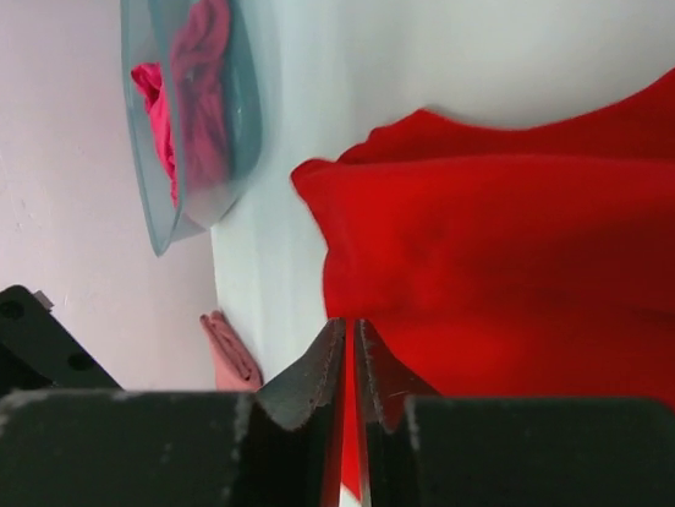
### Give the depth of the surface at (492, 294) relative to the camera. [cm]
16.9 centimetres

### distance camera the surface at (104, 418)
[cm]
3.5 centimetres

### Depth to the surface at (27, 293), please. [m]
0.187 metres

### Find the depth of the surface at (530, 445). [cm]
3.2 centimetres

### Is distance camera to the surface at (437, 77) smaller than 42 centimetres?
yes

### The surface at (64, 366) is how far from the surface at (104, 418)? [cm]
16.7 centimetres

